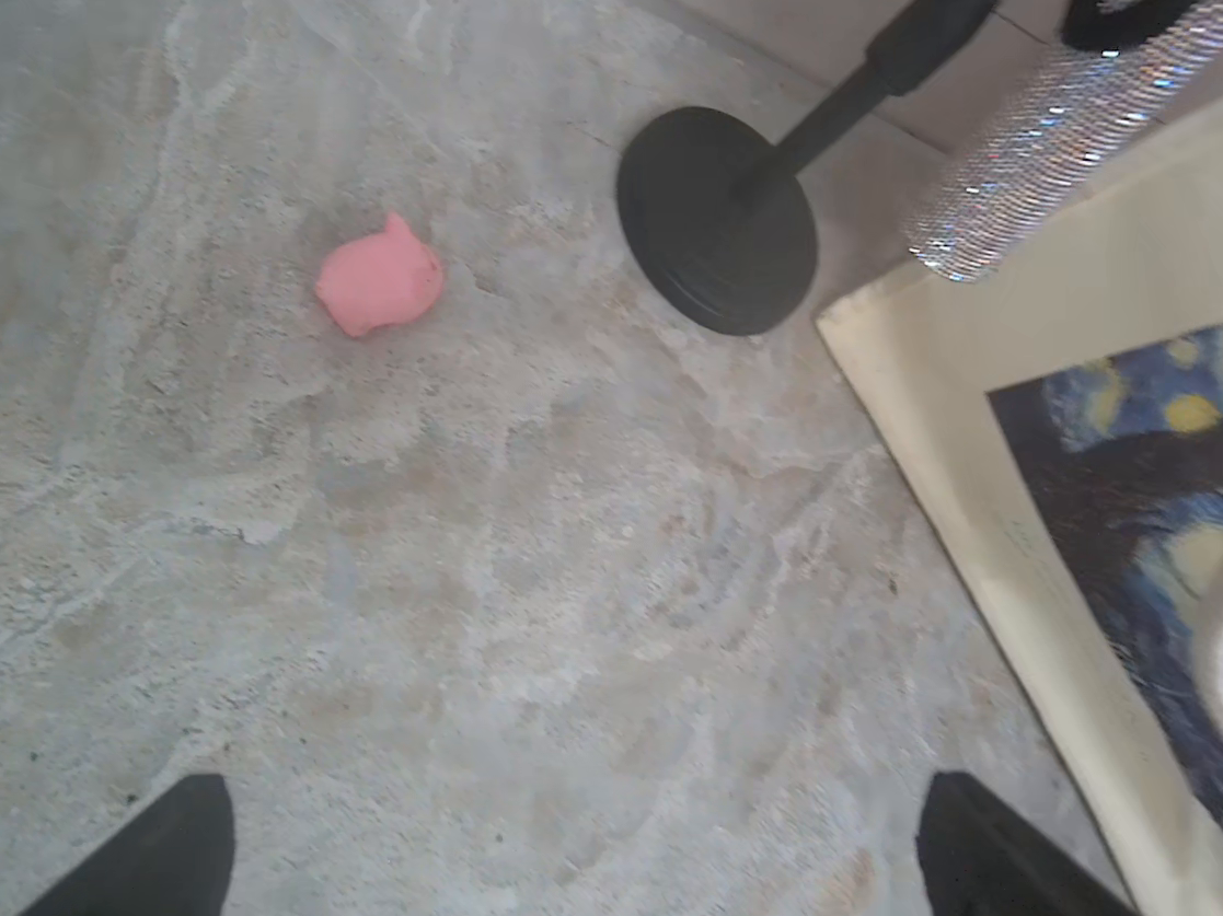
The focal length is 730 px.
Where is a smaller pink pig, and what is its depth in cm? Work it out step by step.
Location: (381, 277)
Edge pixels: (330, 316), (430, 247)
Apparent size = sqrt((430 - 330)^2 + (316 - 247)^2) = 121 px
Actual size: about 4.1 cm
Distance from the camera = focal length * actual size / apparent size = 730 * 4.1 / 121 = 24.7 cm
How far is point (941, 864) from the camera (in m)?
0.088
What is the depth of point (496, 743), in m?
0.243
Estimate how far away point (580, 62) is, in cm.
36.1
